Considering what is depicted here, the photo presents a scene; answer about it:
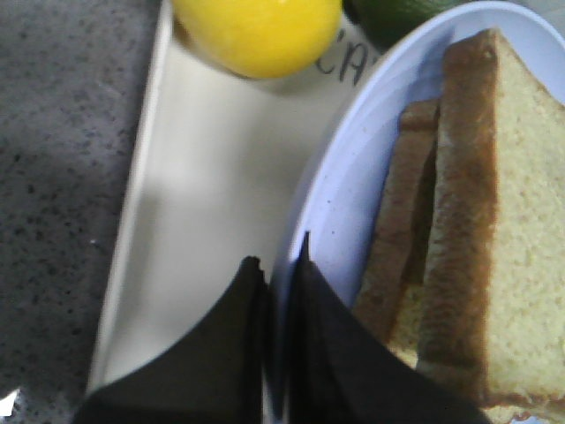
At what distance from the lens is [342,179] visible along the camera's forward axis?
0.478 ft

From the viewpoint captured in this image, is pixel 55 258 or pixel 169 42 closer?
pixel 55 258

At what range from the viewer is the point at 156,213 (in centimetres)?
16.4

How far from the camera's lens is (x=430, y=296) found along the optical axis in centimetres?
12.3

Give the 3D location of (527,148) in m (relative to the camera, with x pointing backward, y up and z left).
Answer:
(-0.140, 0.014, -0.078)

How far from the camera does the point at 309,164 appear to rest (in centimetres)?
11.2

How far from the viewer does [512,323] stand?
11.9cm

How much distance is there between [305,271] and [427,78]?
0.095 m

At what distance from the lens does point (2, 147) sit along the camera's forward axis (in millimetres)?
135

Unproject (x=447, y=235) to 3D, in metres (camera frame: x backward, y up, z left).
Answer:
(-0.127, -0.013, -0.048)

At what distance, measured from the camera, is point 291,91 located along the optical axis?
0.218 m

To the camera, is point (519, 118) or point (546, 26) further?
point (546, 26)

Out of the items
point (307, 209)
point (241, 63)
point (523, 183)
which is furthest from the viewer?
point (241, 63)

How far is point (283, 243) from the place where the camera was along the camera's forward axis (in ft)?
0.362

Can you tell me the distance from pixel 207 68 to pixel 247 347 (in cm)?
13.7

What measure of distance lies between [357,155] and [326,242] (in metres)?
0.034

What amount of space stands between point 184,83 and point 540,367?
157mm

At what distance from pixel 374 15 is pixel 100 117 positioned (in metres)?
0.141

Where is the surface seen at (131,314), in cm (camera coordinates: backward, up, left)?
(-15.5, -4.4, 5.4)

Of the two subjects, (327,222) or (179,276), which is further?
(179,276)

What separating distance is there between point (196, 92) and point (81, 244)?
0.075 m

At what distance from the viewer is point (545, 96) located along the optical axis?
154mm

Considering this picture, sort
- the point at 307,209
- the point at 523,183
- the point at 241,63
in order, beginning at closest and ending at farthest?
the point at 307,209, the point at 523,183, the point at 241,63
